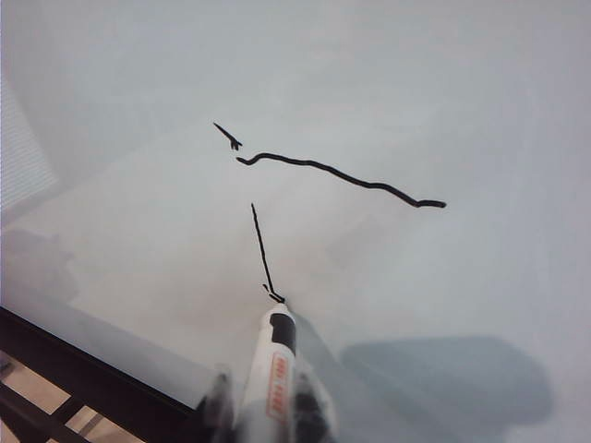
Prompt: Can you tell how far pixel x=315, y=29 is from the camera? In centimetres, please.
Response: About 12.2 centimetres from the camera.

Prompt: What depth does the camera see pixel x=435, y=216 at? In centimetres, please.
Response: Approximately 13.4 centimetres.

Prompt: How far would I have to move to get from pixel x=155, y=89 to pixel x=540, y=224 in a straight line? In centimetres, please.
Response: Roughly 14.6 centimetres in a straight line.

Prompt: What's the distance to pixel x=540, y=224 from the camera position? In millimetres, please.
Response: 118 millimetres, roughly.

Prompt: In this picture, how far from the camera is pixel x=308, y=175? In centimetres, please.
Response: It's about 15.2 centimetres away.

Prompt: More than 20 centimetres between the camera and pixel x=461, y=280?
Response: No.

